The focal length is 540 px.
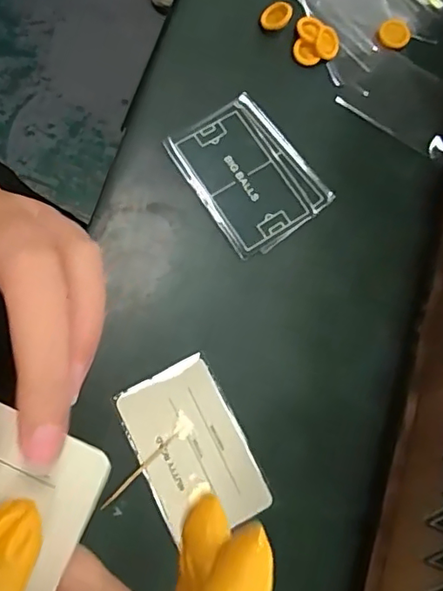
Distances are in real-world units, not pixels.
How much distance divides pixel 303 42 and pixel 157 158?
0.13 meters

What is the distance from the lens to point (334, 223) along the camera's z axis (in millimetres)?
344

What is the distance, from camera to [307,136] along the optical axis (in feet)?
1.13

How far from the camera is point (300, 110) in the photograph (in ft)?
1.14

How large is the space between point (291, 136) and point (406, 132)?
3.01 inches

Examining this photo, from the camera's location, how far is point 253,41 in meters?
0.35

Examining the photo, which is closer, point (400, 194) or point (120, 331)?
point (120, 331)

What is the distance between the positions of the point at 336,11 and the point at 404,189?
0.13 m

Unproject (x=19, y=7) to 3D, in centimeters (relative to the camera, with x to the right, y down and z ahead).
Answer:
(-45.5, -66.1, 109.9)

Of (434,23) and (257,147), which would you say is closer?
(257,147)

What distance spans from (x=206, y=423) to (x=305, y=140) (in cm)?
18.3

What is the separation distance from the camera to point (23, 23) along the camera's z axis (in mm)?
1048

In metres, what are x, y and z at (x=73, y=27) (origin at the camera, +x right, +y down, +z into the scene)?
(-0.327, -0.603, 1.099)

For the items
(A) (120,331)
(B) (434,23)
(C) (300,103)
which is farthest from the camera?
(B) (434,23)

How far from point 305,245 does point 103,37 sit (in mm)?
972

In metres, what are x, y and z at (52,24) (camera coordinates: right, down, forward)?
(-0.373, -0.609, 1.092)

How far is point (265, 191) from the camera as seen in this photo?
0.33 m

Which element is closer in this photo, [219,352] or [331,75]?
[219,352]

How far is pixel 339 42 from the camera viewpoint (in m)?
0.36

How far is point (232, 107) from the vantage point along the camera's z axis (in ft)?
1.10

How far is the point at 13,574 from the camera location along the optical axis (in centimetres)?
14.0

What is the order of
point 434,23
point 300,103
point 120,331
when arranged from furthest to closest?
point 434,23 > point 300,103 > point 120,331

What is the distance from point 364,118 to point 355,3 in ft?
0.28
